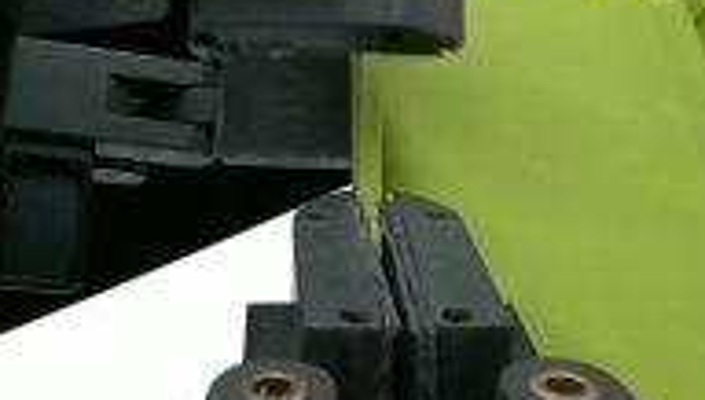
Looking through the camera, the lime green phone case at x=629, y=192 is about 7.6 inches away.
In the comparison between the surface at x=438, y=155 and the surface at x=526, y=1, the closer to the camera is the surface at x=438, y=155.
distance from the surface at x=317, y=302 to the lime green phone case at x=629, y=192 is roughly 4.7 inches
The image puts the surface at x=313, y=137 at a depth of 6.4 inches.
